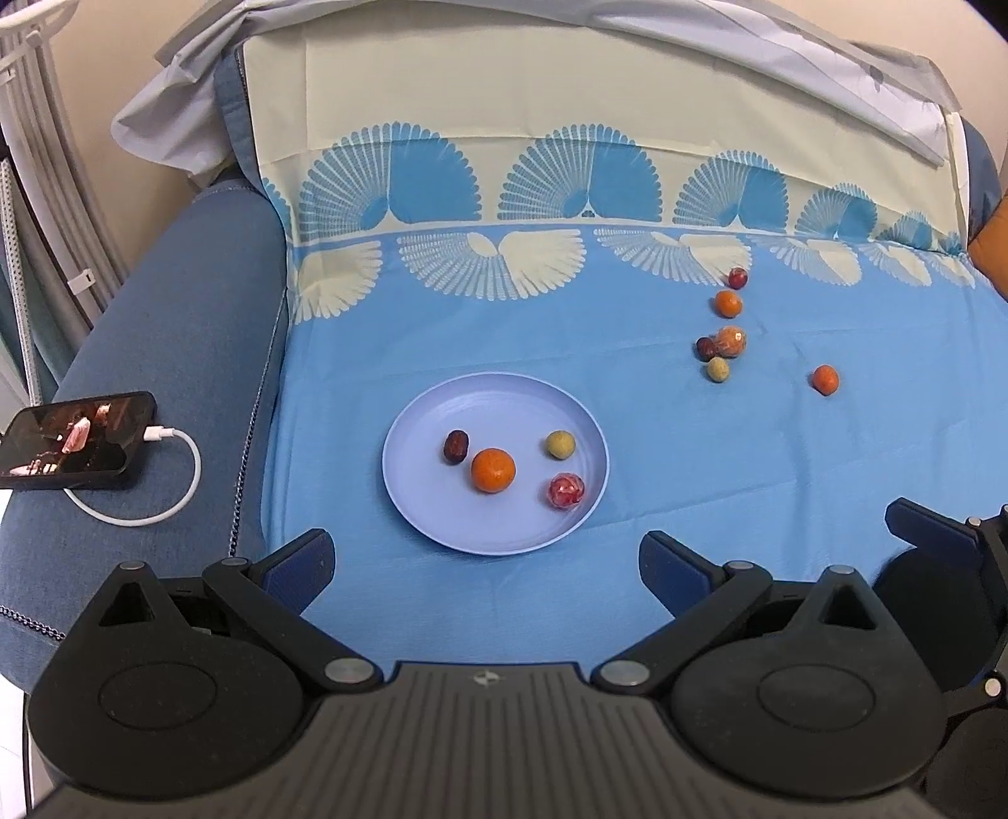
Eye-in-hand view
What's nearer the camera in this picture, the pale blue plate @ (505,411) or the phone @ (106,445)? The phone
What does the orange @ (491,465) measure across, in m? 0.038 meters
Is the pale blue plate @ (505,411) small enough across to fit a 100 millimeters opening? No
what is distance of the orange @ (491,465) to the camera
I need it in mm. 391 millimeters
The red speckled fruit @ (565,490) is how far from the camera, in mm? 378 millimeters
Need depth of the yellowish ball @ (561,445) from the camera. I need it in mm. 419 millimeters
